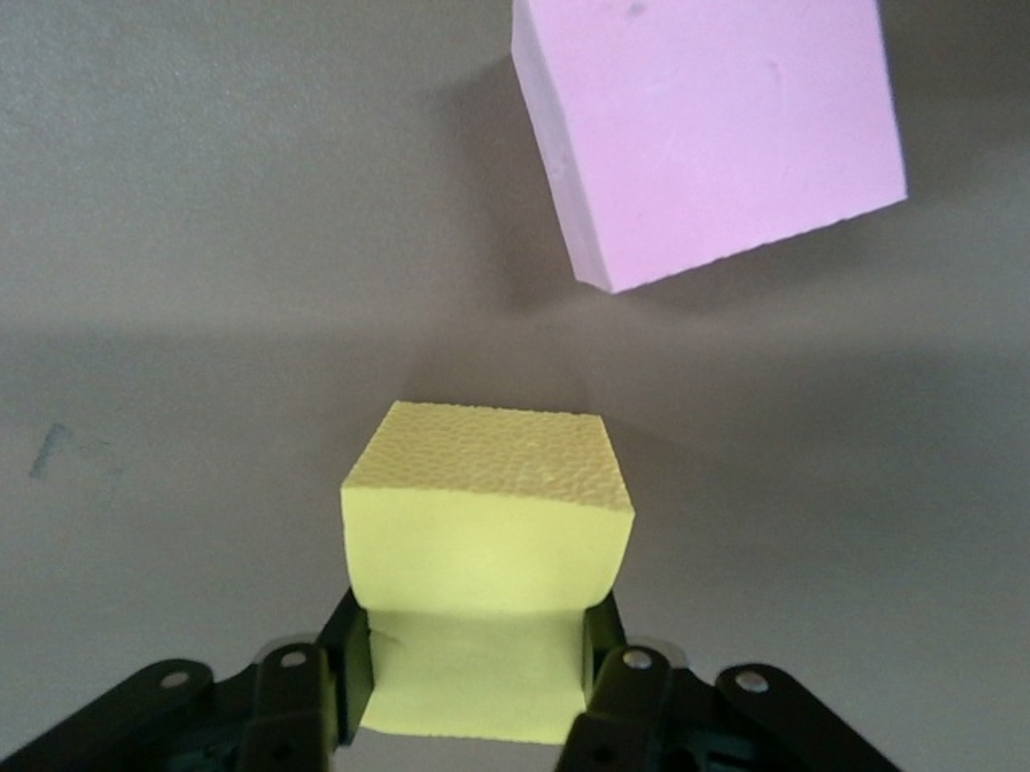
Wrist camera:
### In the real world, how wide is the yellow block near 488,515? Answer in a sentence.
It's about 5.5 cm across.

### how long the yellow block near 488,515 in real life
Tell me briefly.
8.2 cm.

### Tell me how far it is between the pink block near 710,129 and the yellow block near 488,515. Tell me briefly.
Roughly 8.5 cm.

